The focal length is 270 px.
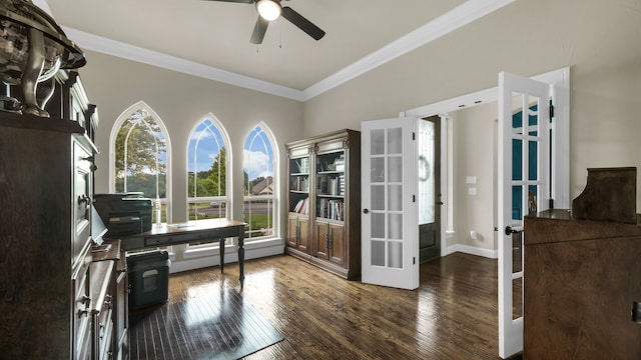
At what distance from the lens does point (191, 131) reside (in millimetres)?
4023

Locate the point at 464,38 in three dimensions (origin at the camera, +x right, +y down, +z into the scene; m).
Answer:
(1.47, -1.45, 2.76)

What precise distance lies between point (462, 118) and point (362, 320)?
3959 millimetres

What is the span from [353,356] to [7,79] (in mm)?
2351

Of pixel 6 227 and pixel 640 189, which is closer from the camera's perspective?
pixel 6 227

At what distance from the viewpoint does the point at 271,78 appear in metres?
4.46

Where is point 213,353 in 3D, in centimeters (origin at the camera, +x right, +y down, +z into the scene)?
(-81, 132, 205)

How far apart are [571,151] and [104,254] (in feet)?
11.2

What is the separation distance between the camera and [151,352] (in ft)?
6.75

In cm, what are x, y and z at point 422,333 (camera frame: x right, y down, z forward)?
(86, 131, 229)

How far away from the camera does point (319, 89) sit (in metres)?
4.74

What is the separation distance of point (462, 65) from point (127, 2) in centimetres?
337

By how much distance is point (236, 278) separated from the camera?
362cm

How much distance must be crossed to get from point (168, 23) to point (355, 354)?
370 centimetres

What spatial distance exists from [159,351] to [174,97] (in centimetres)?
320

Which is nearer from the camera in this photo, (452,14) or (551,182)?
(551,182)

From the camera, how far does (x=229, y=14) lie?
2.78 meters

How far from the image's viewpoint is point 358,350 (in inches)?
81.6

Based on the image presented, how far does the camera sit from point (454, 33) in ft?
9.34

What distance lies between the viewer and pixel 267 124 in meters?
4.77

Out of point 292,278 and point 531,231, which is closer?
point 531,231

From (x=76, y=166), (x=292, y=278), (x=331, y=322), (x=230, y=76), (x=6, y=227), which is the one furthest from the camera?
(x=230, y=76)

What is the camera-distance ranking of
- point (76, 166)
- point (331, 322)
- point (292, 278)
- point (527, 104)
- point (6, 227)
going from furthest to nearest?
point (292, 278) → point (331, 322) → point (527, 104) → point (76, 166) → point (6, 227)
